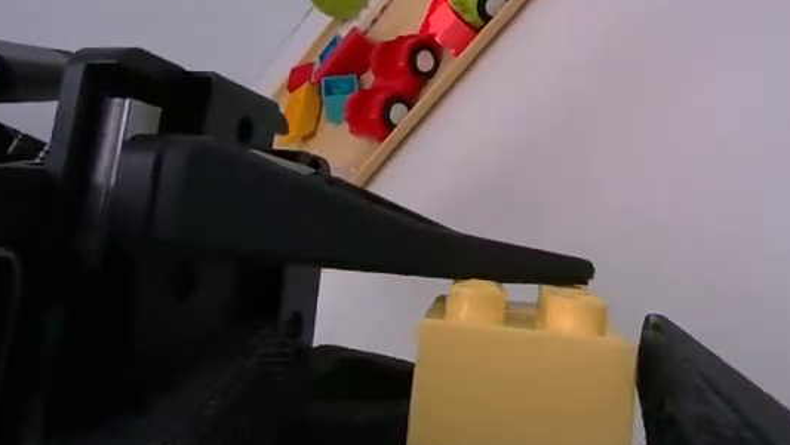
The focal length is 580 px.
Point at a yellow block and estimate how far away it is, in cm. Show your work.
Pixel: (301, 109)
Opposite edges: (300, 139), (305, 85)
Size in the image = √((305 − 300)² + (139 − 85)²) = 54 px
Physical size ≈ 5.6 cm
Depth = focal length × physical size / size in the image = 580 × 5.6 / 54 = 60.1 cm
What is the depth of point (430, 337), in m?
0.090
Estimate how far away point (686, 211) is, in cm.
26.3
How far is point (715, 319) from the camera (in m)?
0.233
